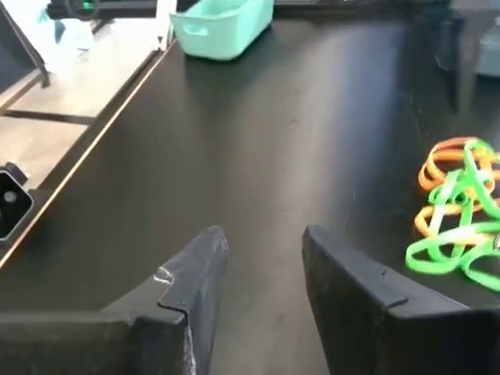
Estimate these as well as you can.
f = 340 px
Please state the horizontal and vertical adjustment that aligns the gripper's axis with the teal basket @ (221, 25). Left by 1.2 in, then up by 3.7 in
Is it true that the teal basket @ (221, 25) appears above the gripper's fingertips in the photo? Yes
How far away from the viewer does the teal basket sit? Around 15.6 in
